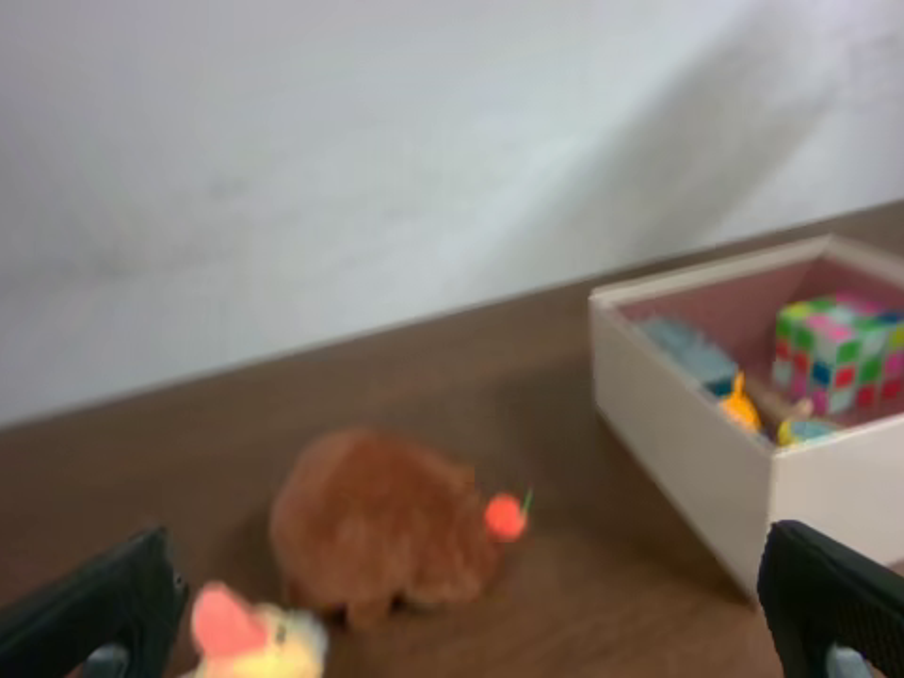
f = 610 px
What distance lies between the cube near (840, 336) and the tips of the gripper? Use centimetres. 37.4
to reach the brown plush do the jaws go right? No.
In the approach direction, what's the distance between the fingertips and the brown plush? Use centimetres. 14.5
